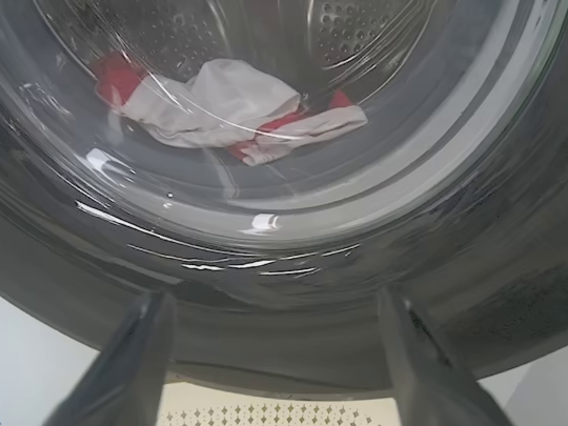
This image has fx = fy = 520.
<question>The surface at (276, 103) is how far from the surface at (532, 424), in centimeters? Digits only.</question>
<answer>44.4</answer>
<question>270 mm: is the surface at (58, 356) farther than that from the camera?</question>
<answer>yes</answer>
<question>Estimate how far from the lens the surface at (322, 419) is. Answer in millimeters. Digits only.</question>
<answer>449</answer>
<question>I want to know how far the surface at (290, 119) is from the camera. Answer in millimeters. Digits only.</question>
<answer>354</answer>
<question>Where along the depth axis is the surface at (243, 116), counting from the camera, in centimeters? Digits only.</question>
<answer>35.6</answer>
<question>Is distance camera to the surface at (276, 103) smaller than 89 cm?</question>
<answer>yes</answer>
